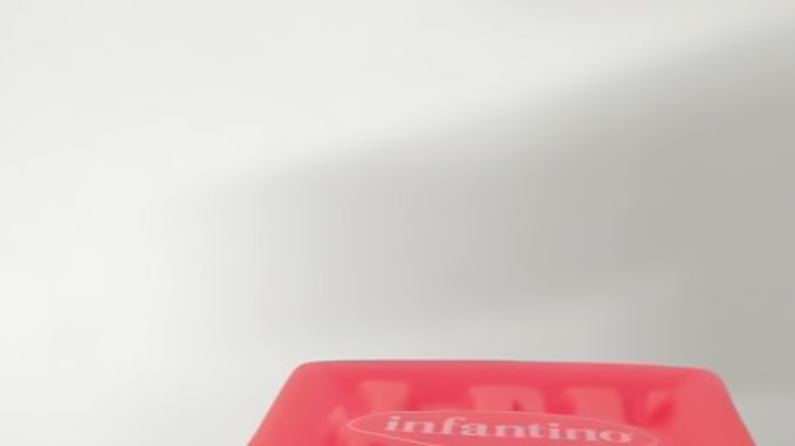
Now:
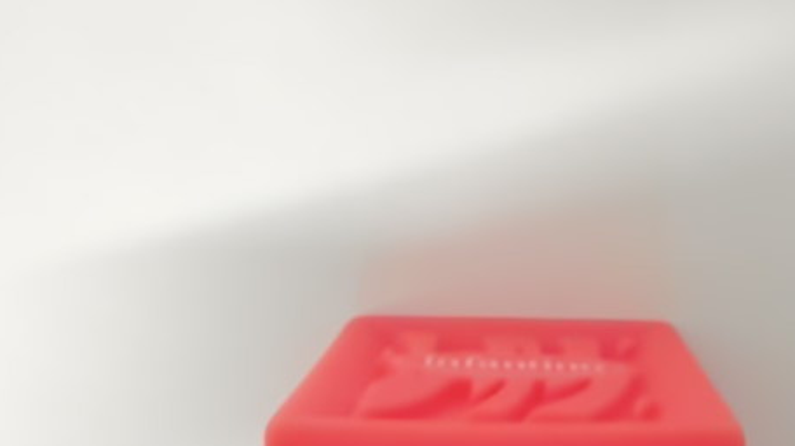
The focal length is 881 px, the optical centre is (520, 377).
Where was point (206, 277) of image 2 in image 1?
[291, 229]
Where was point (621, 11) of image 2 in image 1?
[594, 34]
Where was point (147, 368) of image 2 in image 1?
[245, 298]
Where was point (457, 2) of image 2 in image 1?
[476, 28]
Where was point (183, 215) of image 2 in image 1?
[275, 183]
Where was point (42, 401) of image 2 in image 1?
[166, 323]
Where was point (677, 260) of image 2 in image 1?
[636, 215]
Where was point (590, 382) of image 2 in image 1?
moved
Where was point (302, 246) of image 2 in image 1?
[361, 206]
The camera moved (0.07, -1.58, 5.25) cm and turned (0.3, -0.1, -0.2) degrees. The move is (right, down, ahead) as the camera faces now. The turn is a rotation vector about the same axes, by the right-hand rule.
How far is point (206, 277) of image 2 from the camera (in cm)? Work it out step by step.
In image 1: (291, 229)
Lens distortion: small
With the camera's turn undone = (291, 229) rotated by (-0.3, 0.1, 0.2) degrees = (293, 233)
Disparity in x = 293 - 206 = 87 px
Pixels from centre = 293 - 520 = -227 px
Depth = (focal length · move right - pixels from centre · move ahead) / disparity = (881 · 0.07 - (-227) · 5.25) / 87 = (61.67 - (-1191.75)) / 87 = 1253.42 / 87 = 14.4 cm
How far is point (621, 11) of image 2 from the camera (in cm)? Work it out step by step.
In image 1: (594, 34)
Lens distortion: small
With the camera's turn undone = (594, 34) rotated by (-0.3, 0.1, 0.2) degrees = (597, 40)
Disparity in y = 40 - 11 = 29 px
Pixels from centre = 40 - 377 = -337 px
Depth = (focal length · move down - pixels from centre · move ahead) / disparity = (881 · (-1.58) - (-337) · 5.25) / 29 = (-1391.98 - (-1769.25)) / 29 = 377.27 / 29 = 13.0 cm
